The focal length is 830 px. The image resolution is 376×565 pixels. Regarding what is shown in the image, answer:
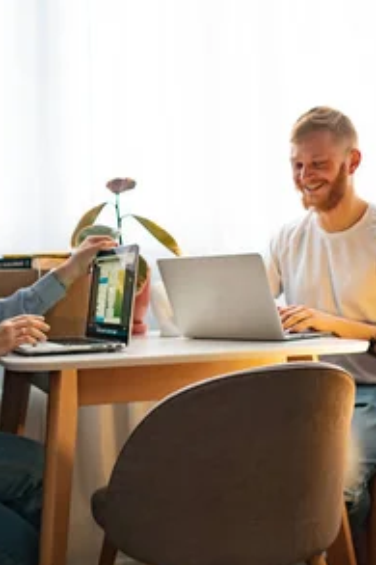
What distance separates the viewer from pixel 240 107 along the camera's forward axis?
2661mm

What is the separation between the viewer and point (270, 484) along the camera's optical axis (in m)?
1.35

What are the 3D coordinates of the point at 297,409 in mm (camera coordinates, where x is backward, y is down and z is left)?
(-1351, 201, -173)

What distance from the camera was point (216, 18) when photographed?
2.64 meters

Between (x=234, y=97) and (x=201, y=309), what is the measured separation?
104 cm

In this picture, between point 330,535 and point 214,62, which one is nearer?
point 330,535

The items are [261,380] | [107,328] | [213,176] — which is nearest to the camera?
[261,380]

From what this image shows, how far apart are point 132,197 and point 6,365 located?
1171 mm

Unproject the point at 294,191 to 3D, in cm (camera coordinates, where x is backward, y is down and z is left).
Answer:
(-273, -30, -34)

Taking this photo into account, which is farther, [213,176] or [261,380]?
[213,176]

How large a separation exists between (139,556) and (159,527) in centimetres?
7

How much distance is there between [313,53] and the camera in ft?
9.10

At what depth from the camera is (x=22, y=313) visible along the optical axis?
1.94 meters

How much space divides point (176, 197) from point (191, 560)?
1425 millimetres

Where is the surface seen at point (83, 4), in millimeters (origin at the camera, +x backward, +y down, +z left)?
(-2495, -851, 319)

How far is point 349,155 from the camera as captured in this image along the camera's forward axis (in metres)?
2.20

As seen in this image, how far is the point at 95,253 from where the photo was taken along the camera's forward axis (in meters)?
1.94

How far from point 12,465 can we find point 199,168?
1212 mm

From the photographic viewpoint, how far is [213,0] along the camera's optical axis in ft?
8.64

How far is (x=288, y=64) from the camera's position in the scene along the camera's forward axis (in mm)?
2748

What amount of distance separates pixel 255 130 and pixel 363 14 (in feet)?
1.90

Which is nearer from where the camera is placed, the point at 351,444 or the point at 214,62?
the point at 351,444

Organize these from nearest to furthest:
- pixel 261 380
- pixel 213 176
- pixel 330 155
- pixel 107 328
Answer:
pixel 261 380 < pixel 107 328 < pixel 330 155 < pixel 213 176
